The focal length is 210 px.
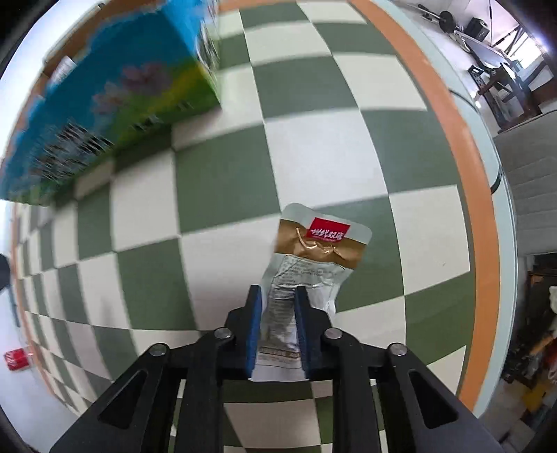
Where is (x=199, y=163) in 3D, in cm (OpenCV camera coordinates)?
(-5.2, -5.0, 13.5)

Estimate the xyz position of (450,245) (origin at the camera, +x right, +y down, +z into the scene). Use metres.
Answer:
(0.123, 0.006, 0.115)

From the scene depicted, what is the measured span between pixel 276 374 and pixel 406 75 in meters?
0.252

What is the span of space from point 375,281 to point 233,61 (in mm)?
203

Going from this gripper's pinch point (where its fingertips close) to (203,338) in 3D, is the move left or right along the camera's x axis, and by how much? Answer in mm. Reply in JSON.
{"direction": "left", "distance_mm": 29}

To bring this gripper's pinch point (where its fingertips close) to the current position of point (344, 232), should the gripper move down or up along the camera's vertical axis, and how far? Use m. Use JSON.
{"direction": "up", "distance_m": 0.039}

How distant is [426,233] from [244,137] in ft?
0.452

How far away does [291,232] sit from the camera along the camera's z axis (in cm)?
12.4

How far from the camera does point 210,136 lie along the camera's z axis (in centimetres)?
13.5

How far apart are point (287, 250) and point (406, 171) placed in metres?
0.096

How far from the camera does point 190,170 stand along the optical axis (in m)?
0.136

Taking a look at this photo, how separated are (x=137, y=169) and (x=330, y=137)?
147 mm

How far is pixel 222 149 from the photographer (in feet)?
0.440

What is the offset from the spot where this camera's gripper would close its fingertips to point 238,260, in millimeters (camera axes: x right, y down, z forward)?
(-24, -22, 1)

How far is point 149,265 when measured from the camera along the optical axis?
135 millimetres

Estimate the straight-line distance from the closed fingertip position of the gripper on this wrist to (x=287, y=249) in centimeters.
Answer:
3.0

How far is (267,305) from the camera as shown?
120 mm

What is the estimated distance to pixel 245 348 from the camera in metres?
0.073

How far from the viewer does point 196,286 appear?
0.432ft

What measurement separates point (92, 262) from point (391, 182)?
0.812 ft

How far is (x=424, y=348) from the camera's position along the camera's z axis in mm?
114

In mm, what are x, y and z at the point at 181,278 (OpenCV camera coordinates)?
(-63, 28, 133)
